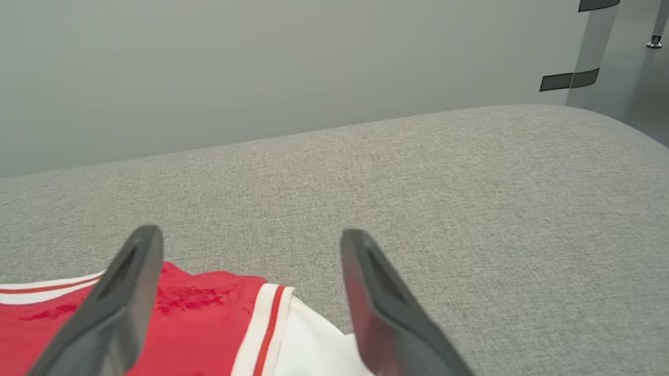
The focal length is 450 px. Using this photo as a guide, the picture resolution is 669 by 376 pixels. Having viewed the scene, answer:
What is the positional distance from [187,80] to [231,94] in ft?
0.191

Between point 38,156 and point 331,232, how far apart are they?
0.525 meters

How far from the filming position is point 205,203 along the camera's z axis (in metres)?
0.300

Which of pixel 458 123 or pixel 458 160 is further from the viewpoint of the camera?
pixel 458 123

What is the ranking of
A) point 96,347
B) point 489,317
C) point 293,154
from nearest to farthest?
point 96,347
point 489,317
point 293,154

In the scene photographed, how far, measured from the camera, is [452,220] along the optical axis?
0.923ft

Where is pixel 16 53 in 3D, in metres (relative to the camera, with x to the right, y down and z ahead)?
(-0.389, -0.169, 0.488)

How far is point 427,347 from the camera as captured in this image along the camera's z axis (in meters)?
0.079

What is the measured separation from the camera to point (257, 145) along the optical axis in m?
0.388

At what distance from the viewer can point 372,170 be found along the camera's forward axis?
331mm

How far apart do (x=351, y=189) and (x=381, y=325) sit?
0.226 metres

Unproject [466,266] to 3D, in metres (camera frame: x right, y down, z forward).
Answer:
(0.066, 0.041, 0.249)

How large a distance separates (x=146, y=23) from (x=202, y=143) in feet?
0.559

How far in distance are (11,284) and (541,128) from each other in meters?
0.388

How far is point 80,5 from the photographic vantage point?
0.468 metres

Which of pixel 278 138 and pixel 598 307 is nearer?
pixel 598 307

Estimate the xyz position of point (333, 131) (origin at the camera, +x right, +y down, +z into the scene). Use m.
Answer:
(-0.002, -0.049, 0.404)

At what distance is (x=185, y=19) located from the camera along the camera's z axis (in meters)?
0.497

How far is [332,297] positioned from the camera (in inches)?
9.02

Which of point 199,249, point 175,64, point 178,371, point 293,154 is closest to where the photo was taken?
point 178,371

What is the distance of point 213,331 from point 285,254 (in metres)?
0.067

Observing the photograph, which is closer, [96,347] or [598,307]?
[96,347]

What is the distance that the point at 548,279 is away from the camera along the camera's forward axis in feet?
0.798
